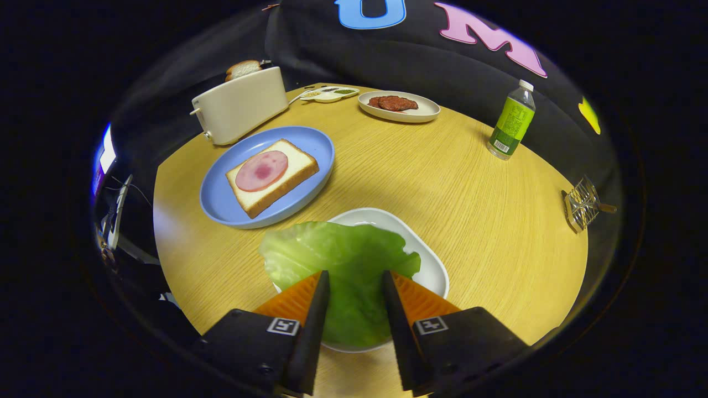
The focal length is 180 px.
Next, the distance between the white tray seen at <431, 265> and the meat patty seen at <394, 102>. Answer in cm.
41.5 centimetres
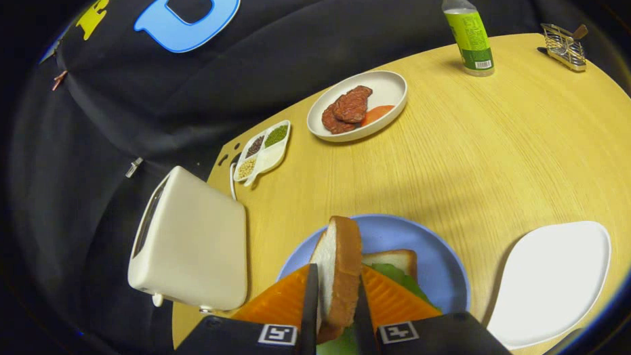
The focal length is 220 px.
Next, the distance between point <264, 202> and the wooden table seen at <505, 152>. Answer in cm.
36.7 centimetres
